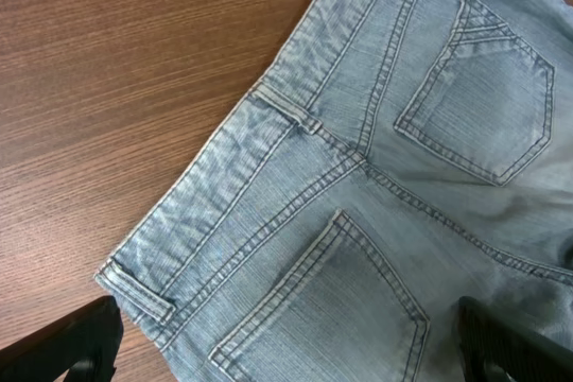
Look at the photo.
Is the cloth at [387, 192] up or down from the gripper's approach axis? down
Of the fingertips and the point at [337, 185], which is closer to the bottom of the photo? The fingertips
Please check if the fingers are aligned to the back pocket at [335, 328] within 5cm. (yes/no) No
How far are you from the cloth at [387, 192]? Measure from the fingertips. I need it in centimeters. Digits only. 18.2
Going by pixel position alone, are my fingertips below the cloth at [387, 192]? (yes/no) Yes
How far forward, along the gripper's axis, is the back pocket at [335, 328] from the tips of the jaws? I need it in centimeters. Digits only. 10.6
